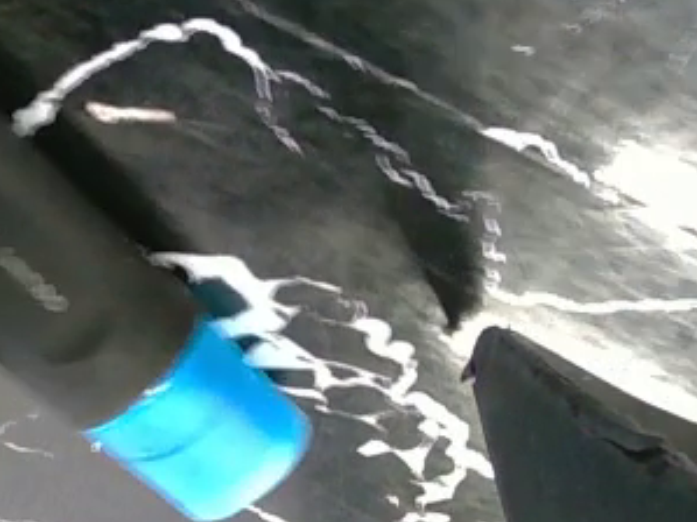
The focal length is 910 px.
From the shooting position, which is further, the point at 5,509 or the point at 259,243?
the point at 5,509

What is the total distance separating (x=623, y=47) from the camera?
0.423ft

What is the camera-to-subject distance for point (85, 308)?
0.397 feet

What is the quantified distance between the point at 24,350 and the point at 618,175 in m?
0.09

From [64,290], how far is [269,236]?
34 millimetres

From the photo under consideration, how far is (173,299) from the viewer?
13.1 cm

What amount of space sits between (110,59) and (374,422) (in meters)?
0.09

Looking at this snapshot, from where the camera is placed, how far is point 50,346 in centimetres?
12.1

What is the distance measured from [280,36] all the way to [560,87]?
0.134 ft

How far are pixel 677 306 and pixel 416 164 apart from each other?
0.193 ft

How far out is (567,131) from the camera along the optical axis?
5.38 inches

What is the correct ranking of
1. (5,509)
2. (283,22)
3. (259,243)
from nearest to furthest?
(283,22) → (259,243) → (5,509)

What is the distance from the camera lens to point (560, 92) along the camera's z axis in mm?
132

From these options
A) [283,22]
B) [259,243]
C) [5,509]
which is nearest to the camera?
[283,22]

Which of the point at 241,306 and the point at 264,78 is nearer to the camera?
the point at 264,78

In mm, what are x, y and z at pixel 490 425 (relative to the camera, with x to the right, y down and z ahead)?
(22, 26, 148)

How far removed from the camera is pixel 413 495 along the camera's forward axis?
0.19 metres

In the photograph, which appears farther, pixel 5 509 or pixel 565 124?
pixel 5 509

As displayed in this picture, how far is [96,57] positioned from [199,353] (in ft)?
0.15

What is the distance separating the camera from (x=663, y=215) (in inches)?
5.93

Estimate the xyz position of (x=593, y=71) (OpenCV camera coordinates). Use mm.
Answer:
(34, -27, 131)

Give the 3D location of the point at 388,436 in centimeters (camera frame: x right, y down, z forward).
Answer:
(0.7, 3.3, 17.7)

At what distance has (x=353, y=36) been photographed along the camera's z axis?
0.12 m
